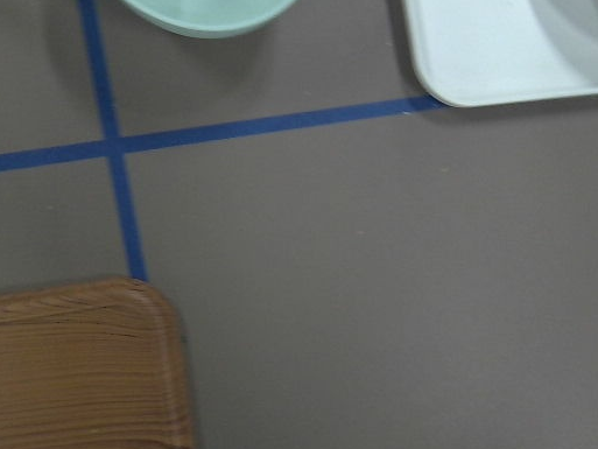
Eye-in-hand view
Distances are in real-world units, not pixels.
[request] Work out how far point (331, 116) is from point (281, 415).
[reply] 18.9 centimetres
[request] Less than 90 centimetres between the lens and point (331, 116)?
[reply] yes
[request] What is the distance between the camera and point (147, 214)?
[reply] 33.3 centimetres
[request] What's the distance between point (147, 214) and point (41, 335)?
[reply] 9.2 centimetres
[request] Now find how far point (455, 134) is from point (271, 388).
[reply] 20.1 centimetres
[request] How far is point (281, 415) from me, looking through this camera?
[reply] 32.6 centimetres
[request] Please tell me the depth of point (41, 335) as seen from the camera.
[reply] 30.5 centimetres
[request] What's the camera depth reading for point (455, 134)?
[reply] 36.1 centimetres
